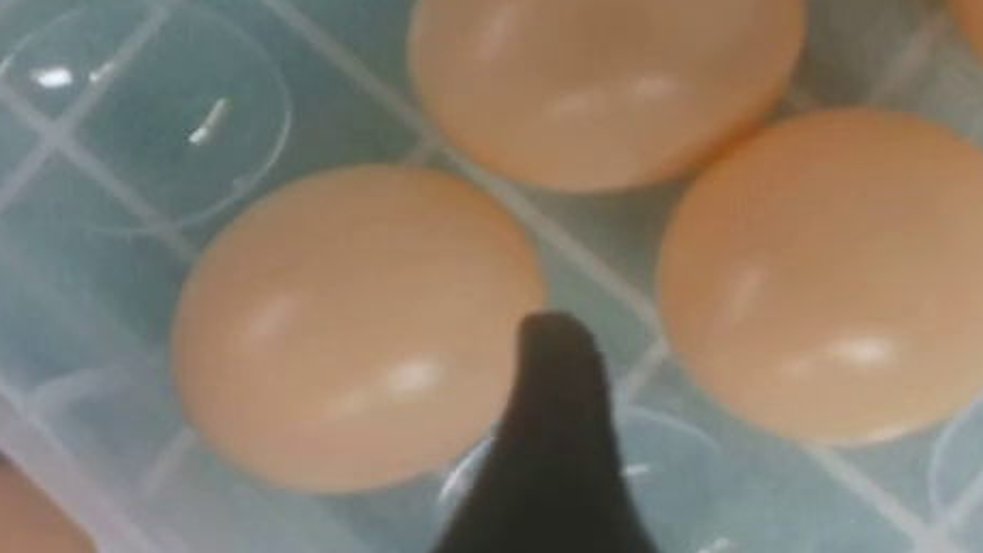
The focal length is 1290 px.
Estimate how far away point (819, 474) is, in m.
0.20
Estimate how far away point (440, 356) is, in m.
0.17
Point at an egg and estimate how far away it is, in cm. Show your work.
Location: (851, 277)
Endpoints: (848, 110), (848, 444)
Apparent size = 444 - 110 = 334 px
Real size ≈ 4.3 cm
Distance = focal length × real size / apparent size = 1290 × 4.3 / 334 = 16.6 cm
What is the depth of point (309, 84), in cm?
21.0
